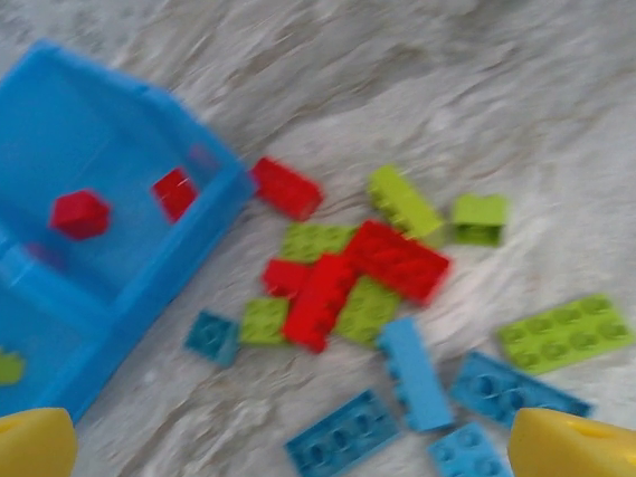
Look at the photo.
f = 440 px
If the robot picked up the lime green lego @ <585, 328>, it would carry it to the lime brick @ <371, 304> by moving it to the left in the frame.
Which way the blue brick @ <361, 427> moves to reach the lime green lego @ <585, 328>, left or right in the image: right.
